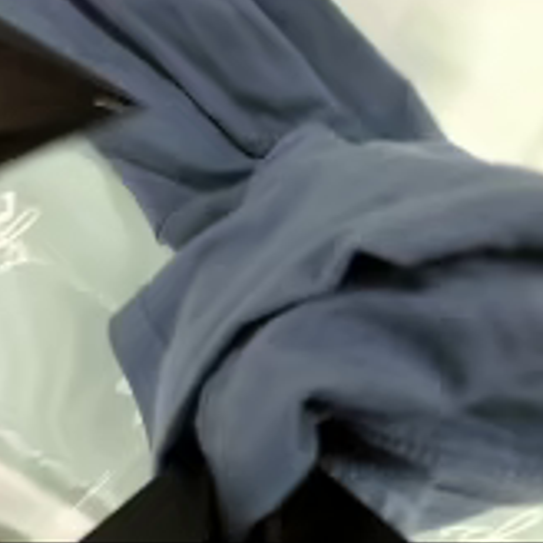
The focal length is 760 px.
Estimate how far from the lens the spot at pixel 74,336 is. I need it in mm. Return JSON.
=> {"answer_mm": 436}
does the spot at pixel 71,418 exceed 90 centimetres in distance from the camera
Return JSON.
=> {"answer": false}
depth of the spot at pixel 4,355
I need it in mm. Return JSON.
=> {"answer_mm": 449}
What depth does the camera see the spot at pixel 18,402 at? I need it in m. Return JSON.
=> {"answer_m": 0.455}
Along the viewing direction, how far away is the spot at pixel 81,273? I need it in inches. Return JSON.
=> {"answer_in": 16.8}
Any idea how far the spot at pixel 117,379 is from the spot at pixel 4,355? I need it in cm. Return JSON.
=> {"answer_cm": 7.3}
